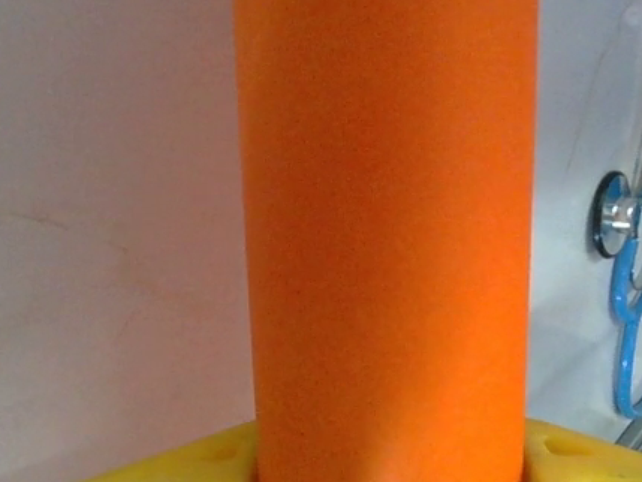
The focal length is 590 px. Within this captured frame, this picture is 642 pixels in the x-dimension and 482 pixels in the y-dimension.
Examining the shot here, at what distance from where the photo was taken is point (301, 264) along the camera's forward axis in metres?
0.060

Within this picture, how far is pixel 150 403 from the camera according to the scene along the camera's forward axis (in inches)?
5.39

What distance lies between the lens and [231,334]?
148mm

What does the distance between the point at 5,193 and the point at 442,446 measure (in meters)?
0.087

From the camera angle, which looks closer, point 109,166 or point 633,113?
point 109,166

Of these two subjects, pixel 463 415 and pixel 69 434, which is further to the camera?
pixel 69 434

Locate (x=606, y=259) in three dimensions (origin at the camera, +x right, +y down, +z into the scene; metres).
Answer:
(0.159, 0.011, 0.313)

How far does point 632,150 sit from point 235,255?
0.255 meters

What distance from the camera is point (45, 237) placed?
11.3 cm

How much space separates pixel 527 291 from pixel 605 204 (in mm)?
252

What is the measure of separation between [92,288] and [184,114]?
40mm

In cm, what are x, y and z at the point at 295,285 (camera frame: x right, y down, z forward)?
(-0.2, 0.4, 6.1)

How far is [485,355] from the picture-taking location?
6.1 cm

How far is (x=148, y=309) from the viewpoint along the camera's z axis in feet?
0.430

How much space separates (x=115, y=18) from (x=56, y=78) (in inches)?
0.63

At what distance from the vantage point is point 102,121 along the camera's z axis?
0.379 ft

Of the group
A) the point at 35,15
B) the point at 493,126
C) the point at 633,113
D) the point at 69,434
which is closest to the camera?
the point at 493,126

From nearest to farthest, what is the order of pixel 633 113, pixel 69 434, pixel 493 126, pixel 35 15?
1. pixel 493 126
2. pixel 35 15
3. pixel 69 434
4. pixel 633 113

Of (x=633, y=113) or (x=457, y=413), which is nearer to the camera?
(x=457, y=413)

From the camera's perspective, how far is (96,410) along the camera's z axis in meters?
0.128

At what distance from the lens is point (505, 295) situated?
0.061 metres

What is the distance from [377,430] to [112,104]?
0.085 meters

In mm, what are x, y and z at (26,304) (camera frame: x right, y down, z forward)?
(-54, 12, 114)
